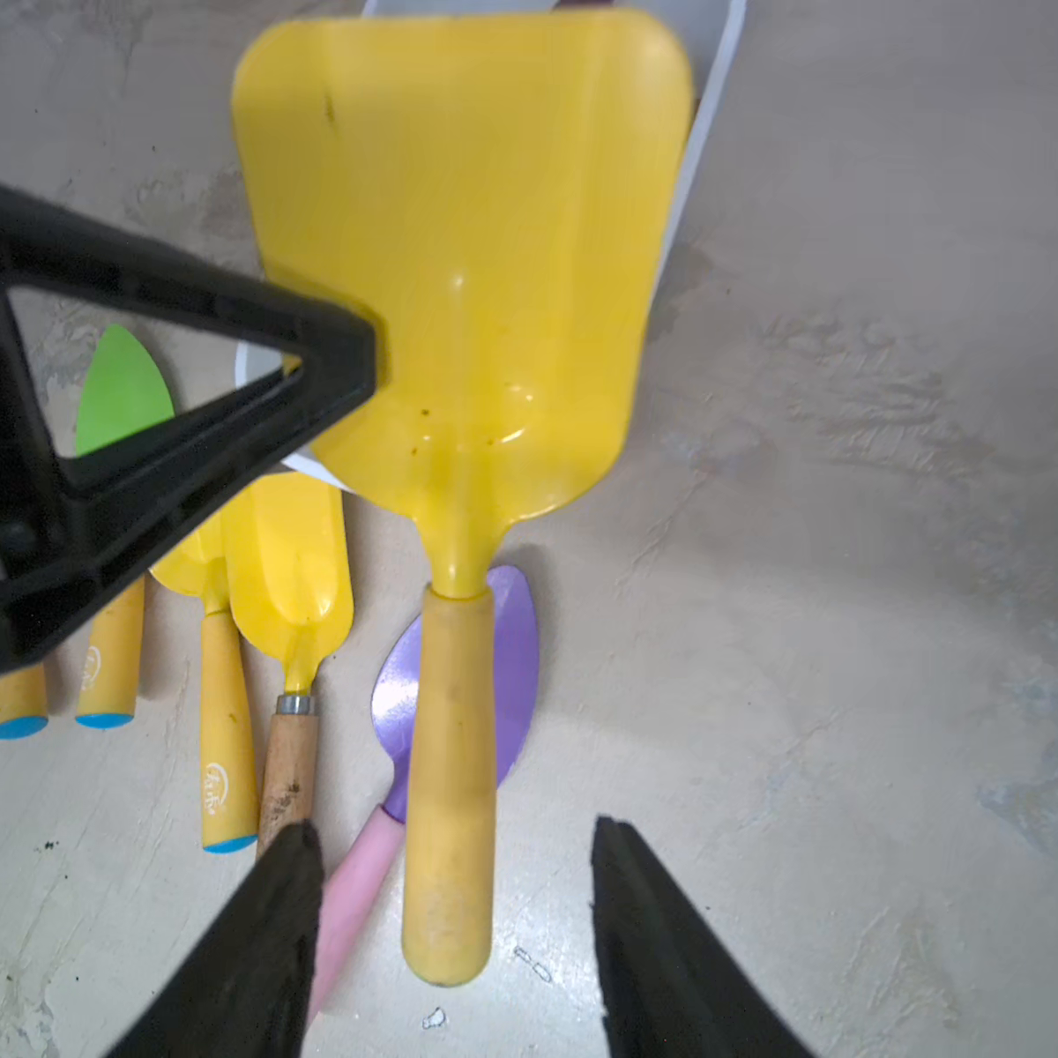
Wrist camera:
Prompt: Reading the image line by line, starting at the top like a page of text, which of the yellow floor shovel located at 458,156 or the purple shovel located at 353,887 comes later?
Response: the purple shovel

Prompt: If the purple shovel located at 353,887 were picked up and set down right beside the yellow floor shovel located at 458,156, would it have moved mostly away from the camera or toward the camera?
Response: toward the camera

